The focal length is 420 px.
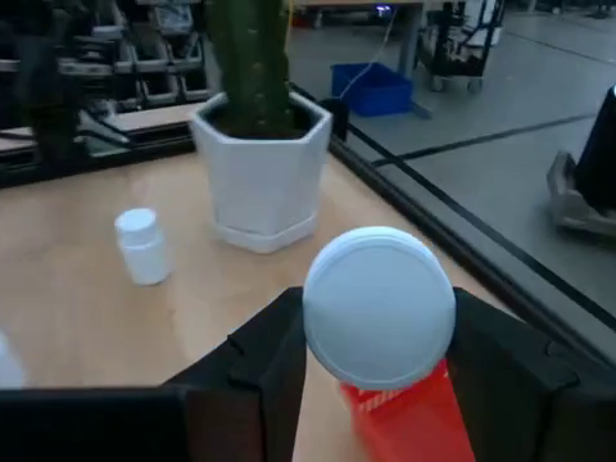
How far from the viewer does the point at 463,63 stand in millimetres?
3228

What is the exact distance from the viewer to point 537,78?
11.575 ft

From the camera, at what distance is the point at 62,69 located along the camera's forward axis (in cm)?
39.6

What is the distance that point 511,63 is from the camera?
12.699ft

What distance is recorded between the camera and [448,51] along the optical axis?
3.18m

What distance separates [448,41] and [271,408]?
141.39 inches

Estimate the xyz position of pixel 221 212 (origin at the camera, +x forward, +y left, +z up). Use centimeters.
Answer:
(45.6, 9.3, 2.0)

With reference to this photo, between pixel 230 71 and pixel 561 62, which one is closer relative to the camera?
pixel 230 71

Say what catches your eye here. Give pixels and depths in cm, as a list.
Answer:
- basket [413,413]: 32.3 cm

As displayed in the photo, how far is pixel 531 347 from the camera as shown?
67 mm

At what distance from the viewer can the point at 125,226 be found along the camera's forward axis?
392 millimetres

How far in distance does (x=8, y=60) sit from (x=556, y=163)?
2.23m

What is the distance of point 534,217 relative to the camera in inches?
75.94

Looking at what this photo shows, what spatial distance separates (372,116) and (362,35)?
5.542 feet

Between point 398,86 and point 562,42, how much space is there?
2621 millimetres

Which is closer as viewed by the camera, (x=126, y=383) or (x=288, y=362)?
(x=288, y=362)

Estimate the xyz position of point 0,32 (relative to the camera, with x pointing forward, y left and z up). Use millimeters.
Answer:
(360, 257, 166)

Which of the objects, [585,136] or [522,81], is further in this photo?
[522,81]
